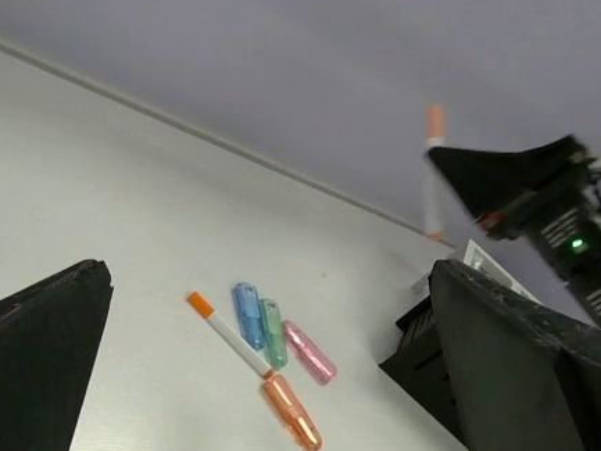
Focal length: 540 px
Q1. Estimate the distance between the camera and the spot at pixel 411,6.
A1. Roughly 747 millimetres

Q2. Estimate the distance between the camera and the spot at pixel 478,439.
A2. Roughly 118 millimetres

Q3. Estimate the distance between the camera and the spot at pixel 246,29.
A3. Roughly 735 millimetres

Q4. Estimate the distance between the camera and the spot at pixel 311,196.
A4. Roughly 880 millimetres

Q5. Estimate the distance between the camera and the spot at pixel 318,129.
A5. Roughly 870 millimetres

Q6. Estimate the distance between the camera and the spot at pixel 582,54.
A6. Roughly 842 millimetres

